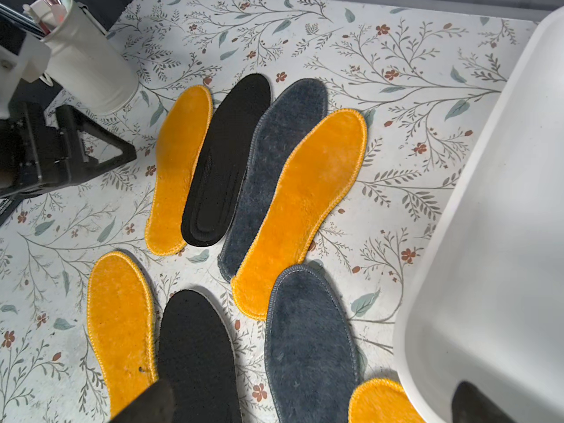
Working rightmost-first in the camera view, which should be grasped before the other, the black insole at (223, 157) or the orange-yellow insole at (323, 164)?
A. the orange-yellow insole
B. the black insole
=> A.
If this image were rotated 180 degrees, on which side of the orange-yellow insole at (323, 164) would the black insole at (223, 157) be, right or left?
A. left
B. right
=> B.
